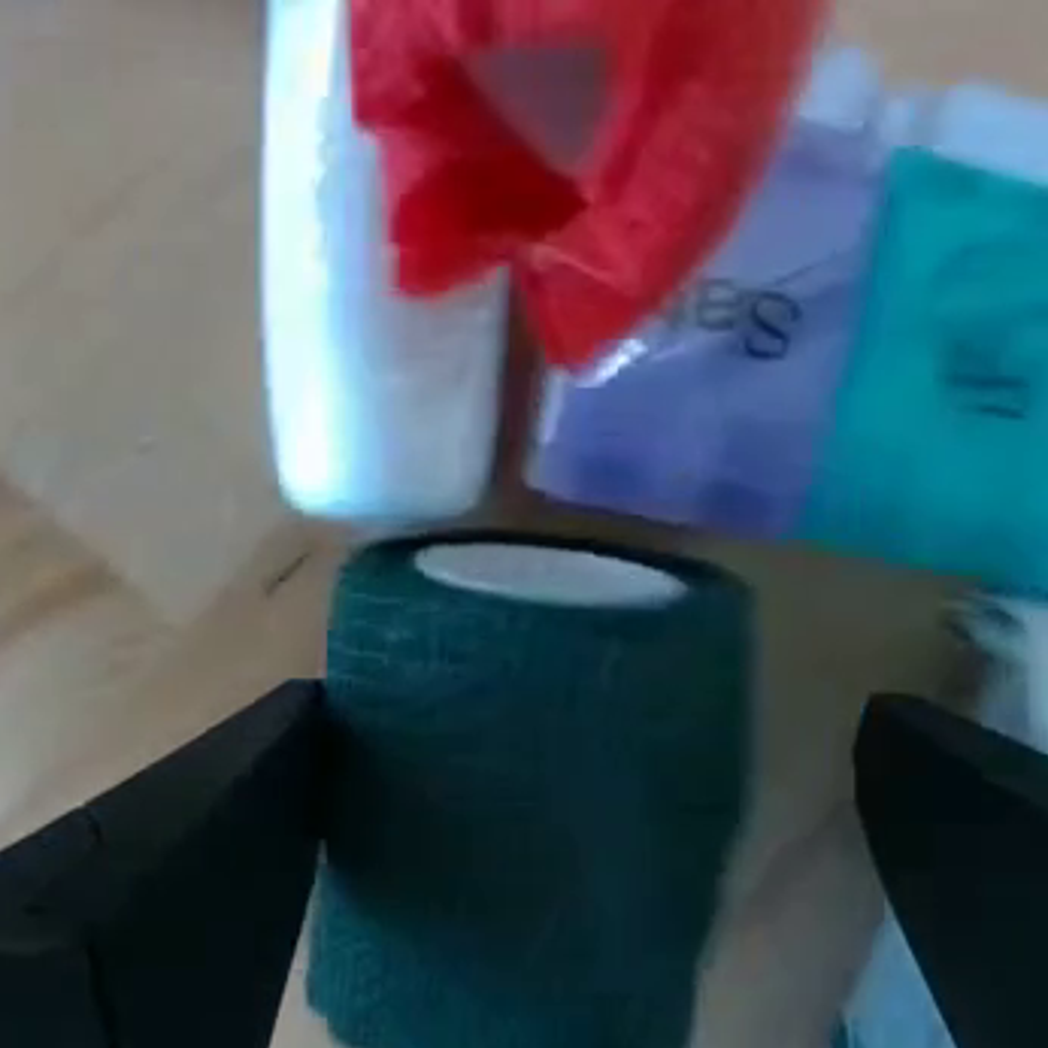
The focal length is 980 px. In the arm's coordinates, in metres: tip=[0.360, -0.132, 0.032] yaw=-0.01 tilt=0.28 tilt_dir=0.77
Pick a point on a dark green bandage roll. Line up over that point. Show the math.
Dark green bandage roll: at (531, 792)
Spot straight below the gripper: (595, 725)
Offset right in the picture ≈ -0.010 m
Offset up in the picture ≈ -0.002 m
Picture right, in the arm's axes = (cos(yaw), sin(yaw)) = (cos(-0.01), sin(-0.01)) = (1.000, -0.010)
Picture up, in the arm's axes = (-sin(yaw), cos(yaw)) = (0.010, 1.000)
Move = offset right · picture right + offset up · picture up = -0.010 · (1.000, -0.010) + (-0.002) · (0.010, 1.000) = (-0.010, -0.002) m
New position = tip + move = (0.360, -0.132) + (-0.010, -0.002) = (0.350, -0.134) m
Length of the move = √((-0.010)² + (-0.002)²) = 0.010 m
Lined up already (within 0.02 m)? 0.010 < 0.02, so yes
